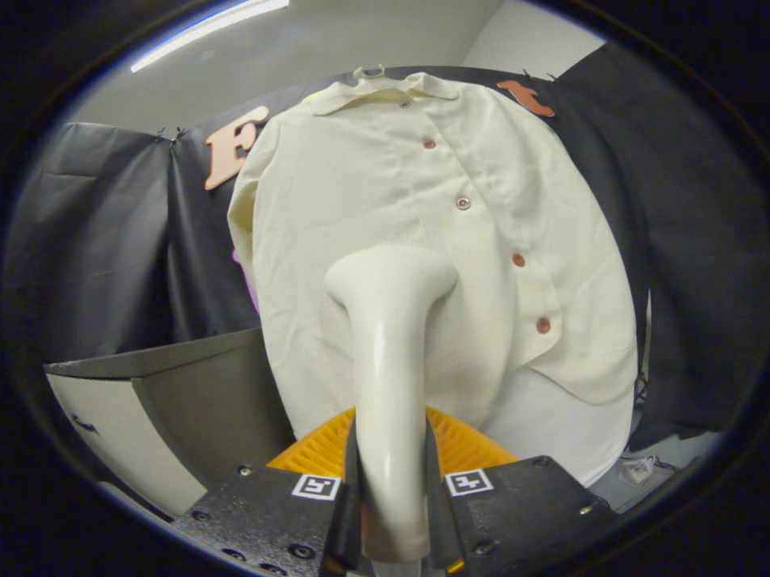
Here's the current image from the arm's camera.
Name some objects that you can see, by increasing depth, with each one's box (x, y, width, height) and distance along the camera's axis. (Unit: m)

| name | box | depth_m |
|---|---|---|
| white ironing board | [480, 368, 154, 118] | 0.206 |
| cream button shirt | [228, 73, 409, 364] | 0.238 |

